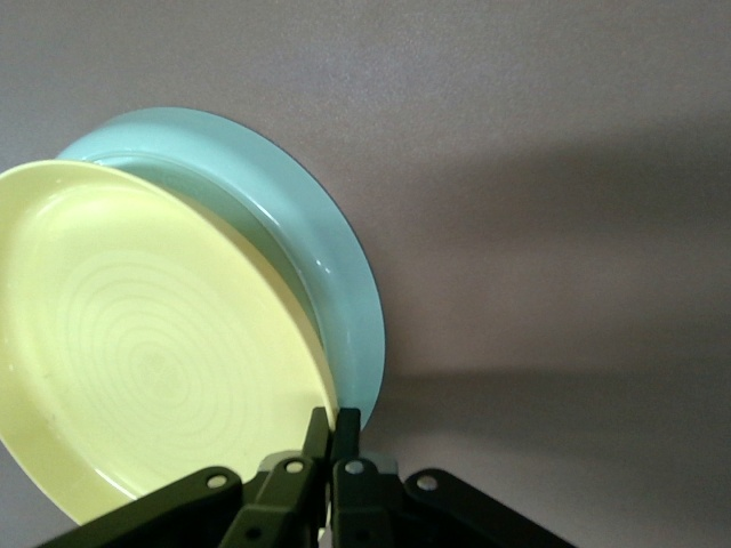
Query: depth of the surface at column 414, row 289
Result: 167 mm
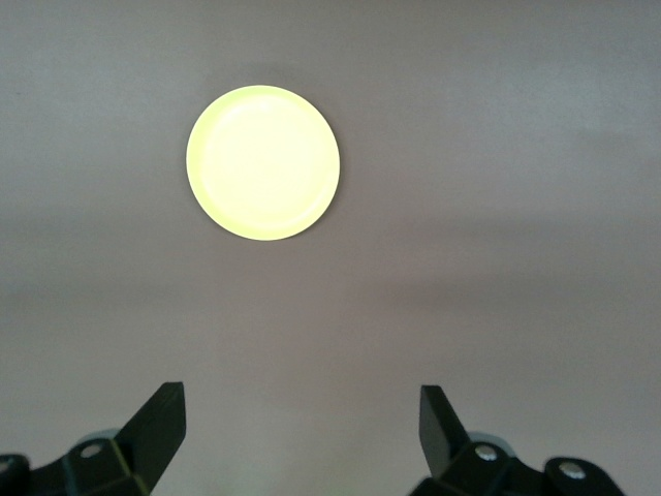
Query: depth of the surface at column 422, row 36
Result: 473 mm
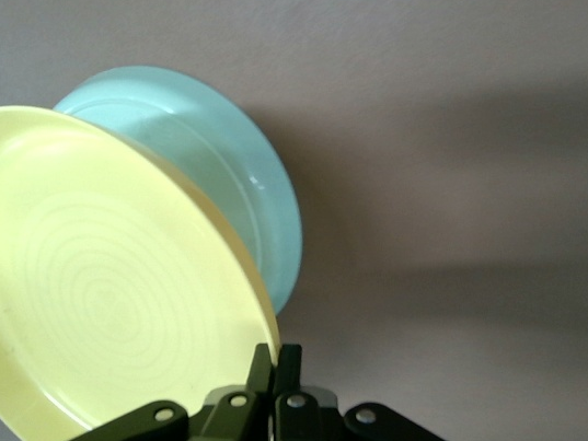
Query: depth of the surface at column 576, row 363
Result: 211 mm
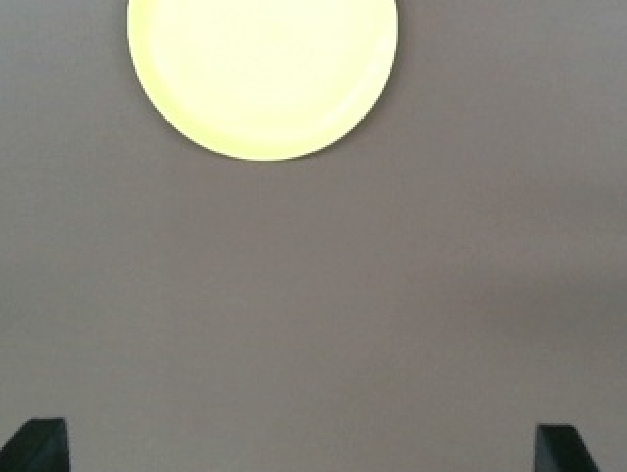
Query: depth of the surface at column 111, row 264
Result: 602 mm
